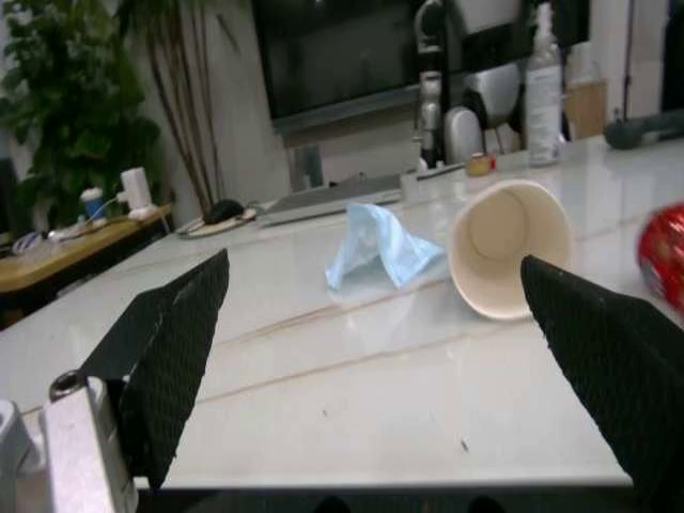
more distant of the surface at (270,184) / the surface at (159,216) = the surface at (270,184)
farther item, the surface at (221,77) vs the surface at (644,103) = the surface at (221,77)
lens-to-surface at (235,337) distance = 0.36 m
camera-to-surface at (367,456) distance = 0.20 m
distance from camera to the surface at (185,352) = 0.09 m
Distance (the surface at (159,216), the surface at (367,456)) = 1.67 m
